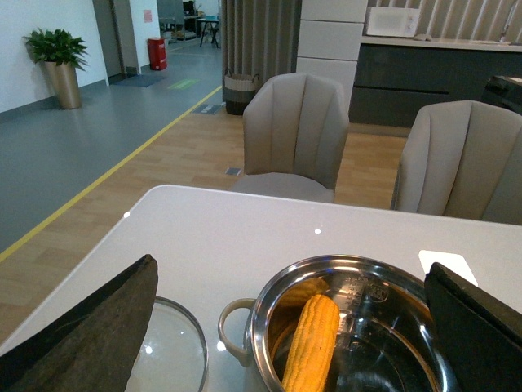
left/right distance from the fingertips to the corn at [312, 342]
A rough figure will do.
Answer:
5 centimeters to the right
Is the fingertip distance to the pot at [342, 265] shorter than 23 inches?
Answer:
yes
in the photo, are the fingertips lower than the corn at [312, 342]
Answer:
no
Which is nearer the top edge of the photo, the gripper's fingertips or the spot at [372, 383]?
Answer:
the gripper's fingertips
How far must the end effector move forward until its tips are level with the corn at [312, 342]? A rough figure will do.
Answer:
15 centimeters
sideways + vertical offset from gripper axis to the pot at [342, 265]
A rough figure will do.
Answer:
10 centimeters to the right; 21 centimeters down
